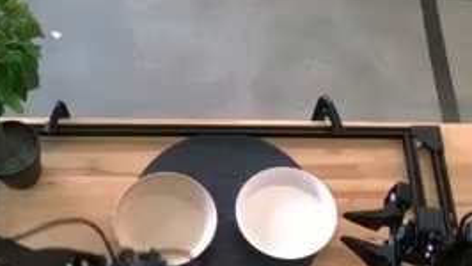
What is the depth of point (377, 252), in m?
0.83
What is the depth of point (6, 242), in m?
0.73
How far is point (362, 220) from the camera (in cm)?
87.7
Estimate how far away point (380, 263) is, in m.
0.84
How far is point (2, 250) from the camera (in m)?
0.73
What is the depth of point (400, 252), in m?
0.84
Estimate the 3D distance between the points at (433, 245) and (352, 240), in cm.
11.3
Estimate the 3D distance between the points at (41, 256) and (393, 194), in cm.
55.2
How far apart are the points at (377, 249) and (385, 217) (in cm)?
6.0
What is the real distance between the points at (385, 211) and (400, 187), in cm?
5.0
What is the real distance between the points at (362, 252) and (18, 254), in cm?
49.8
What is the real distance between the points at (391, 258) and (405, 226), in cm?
7.6
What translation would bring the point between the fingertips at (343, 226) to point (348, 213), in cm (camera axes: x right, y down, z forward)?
1.0, -1.9, 0.5
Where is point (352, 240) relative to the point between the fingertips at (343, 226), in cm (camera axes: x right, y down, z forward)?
0.8, 2.1, -1.8
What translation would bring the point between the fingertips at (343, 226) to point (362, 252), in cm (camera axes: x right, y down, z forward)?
2.7, 4.0, -0.8
